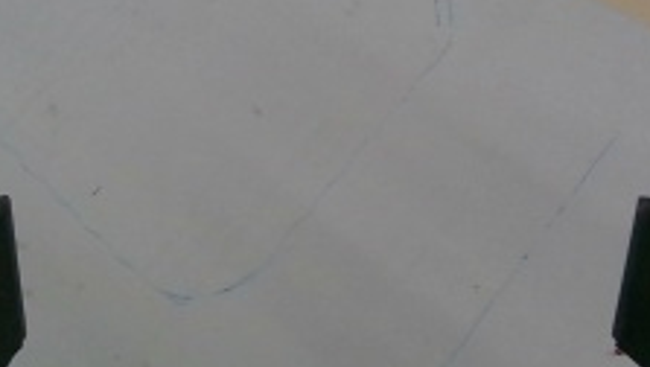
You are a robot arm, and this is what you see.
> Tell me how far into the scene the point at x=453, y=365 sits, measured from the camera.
21.9 centimetres.
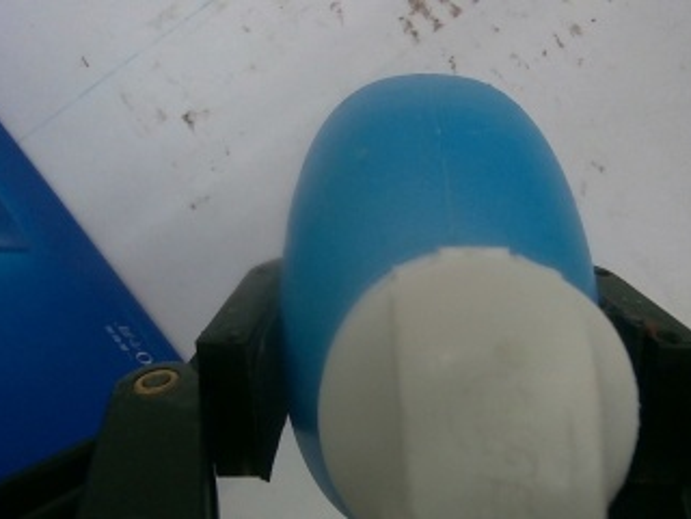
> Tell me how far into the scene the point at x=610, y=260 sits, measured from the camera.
22.6 centimetres.
